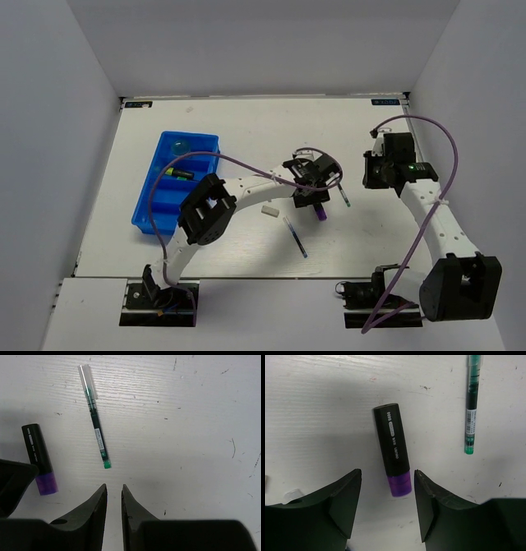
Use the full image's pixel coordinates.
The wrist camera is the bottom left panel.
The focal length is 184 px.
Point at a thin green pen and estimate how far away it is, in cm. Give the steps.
Location: (96, 423)
Edges: (83, 365), (109, 468)
Apparent size = √((109 − 83)² + (468 − 365)²) = 106 px
Physical size ≈ 14.2 cm
Distance from the camera = focal length × physical size ÷ apparent size = 184 × 14.2 ÷ 106 = 24.6 cm
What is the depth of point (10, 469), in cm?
19.9
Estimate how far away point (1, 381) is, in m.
0.252
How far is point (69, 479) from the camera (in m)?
0.282
